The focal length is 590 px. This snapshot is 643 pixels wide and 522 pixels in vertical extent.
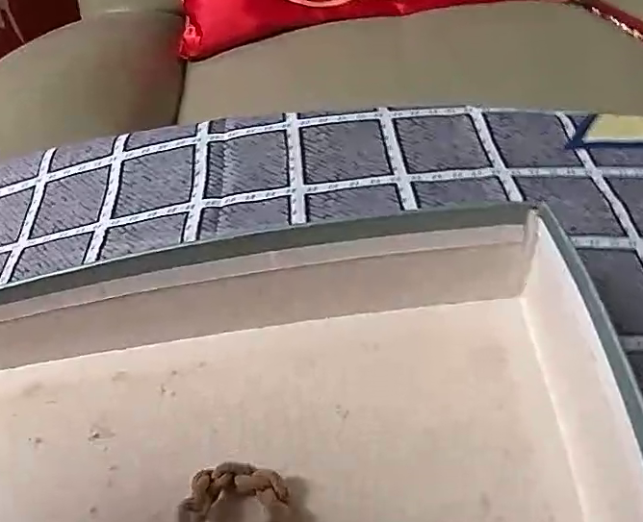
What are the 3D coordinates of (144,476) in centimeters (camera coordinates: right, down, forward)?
(-4.5, 5.4, 13.9)

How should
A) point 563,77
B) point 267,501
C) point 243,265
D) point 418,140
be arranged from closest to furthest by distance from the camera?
point 267,501
point 243,265
point 418,140
point 563,77

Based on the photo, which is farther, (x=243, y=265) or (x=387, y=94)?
(x=387, y=94)

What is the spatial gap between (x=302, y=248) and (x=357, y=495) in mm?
63

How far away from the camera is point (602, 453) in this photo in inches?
4.74

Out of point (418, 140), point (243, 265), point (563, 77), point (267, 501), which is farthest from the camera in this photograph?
point (563, 77)

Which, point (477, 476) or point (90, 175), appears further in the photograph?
point (90, 175)

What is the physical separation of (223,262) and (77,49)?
0.504m

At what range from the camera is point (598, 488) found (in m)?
0.120

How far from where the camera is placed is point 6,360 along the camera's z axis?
0.169 m

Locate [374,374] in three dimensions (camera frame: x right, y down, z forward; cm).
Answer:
(1.4, 3.0, 15.6)

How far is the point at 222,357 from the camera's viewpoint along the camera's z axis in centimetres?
16.5

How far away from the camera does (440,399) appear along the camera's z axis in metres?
0.149

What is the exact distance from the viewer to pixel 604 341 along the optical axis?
12.2 cm

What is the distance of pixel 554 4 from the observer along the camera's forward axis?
54.8 centimetres

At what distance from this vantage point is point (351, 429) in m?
0.145

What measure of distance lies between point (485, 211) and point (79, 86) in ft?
1.441

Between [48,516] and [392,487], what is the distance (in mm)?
90

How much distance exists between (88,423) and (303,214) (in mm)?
103

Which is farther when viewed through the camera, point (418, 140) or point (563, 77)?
point (563, 77)

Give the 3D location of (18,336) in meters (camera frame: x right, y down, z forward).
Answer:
(-0.092, 0.020, 0.164)

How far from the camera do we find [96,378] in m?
0.165

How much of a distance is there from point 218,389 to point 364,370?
4.0 centimetres
